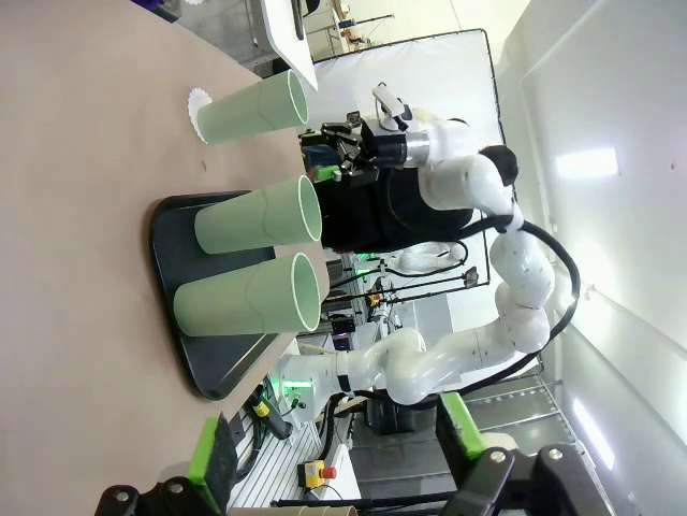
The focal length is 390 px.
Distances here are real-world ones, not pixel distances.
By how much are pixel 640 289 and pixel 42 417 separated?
3.162 metres

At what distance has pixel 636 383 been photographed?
2289 mm

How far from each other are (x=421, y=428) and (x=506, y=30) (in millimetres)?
3794

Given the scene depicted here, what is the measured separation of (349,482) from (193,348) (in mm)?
1008

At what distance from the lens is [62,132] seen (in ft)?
0.914

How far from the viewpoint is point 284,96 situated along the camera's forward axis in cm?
50.6

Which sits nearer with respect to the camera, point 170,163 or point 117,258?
point 117,258

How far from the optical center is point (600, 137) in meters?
2.414

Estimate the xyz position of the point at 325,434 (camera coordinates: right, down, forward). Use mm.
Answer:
(-32, 516, 1123)

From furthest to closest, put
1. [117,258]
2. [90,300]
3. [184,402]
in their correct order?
[184,402] → [117,258] → [90,300]

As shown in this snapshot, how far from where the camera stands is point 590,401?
2956 millimetres

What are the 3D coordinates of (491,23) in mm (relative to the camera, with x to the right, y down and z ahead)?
(1526, -2397, 3110)

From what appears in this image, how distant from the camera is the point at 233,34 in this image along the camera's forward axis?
6.255 feet

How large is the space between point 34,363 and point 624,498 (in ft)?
12.773

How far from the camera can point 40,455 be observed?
0.206 metres

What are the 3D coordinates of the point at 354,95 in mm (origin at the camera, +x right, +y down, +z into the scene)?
(147, -1365, 2903)

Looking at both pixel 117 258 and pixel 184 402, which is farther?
pixel 184 402

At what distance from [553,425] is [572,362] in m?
0.651

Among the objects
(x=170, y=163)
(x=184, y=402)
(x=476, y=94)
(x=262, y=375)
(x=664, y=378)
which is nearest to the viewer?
(x=184, y=402)

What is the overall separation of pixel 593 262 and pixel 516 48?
2.239 metres

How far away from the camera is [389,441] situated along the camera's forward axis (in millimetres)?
2892

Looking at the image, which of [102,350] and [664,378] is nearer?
[102,350]

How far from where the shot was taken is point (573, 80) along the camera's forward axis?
253.8 cm
